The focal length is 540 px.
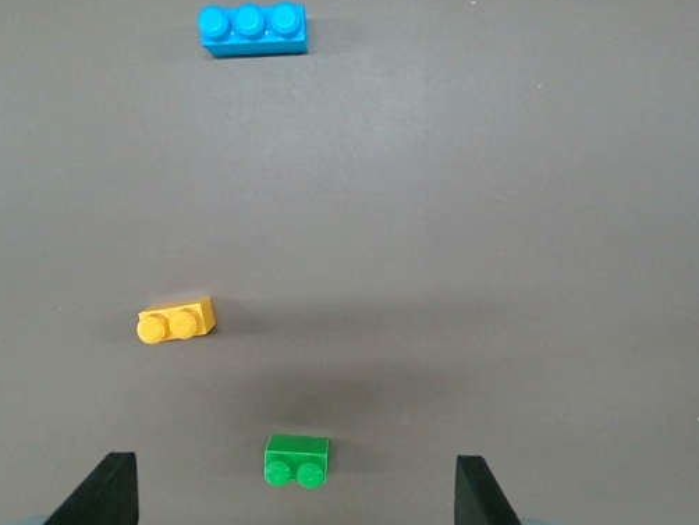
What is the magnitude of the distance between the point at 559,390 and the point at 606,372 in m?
0.052

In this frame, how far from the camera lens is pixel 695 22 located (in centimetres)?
52.1

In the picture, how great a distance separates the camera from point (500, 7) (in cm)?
51.7

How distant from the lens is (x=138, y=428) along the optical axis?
56.6 cm

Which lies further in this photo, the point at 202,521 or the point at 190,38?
the point at 202,521

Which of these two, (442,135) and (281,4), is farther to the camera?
(442,135)

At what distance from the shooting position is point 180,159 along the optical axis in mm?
531

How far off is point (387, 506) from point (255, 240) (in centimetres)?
31.8

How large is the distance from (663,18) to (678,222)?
0.643ft

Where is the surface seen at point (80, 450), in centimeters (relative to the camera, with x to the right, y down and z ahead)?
(-29.1, 20.3, 56.9)

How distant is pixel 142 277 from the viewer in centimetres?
54.5

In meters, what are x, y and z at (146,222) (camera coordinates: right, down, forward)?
(-0.205, -0.041, 0.538)

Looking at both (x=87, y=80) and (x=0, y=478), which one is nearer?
(x=87, y=80)

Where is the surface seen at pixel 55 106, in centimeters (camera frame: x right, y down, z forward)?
(-29.2, -15.5, 52.3)

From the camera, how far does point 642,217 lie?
21.42 inches

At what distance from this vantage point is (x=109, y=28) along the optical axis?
1.689ft

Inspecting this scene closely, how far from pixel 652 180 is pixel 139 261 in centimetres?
51.9

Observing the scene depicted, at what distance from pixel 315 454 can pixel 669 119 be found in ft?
1.569

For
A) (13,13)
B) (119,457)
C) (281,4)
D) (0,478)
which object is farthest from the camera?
(0,478)

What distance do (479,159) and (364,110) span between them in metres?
0.123

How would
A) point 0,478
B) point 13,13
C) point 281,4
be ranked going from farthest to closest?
point 0,478 > point 13,13 > point 281,4

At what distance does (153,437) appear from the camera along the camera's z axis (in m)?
0.568

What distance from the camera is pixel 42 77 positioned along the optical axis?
0.519 m
